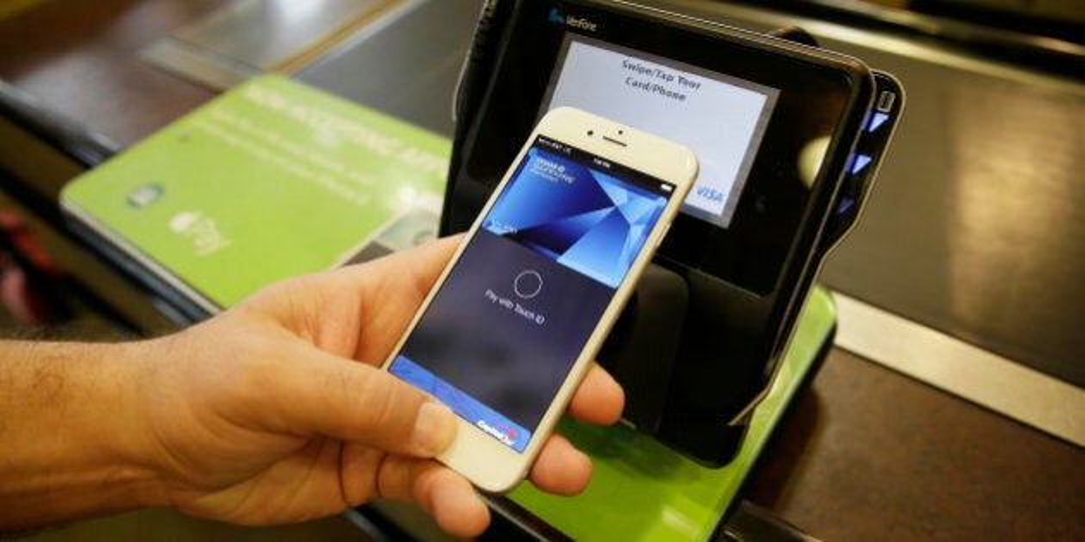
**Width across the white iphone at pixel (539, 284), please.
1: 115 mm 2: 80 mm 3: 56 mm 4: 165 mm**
3

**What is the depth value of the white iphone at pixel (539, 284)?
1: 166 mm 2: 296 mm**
2

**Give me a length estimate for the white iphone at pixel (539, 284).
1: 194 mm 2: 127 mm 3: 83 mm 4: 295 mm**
2

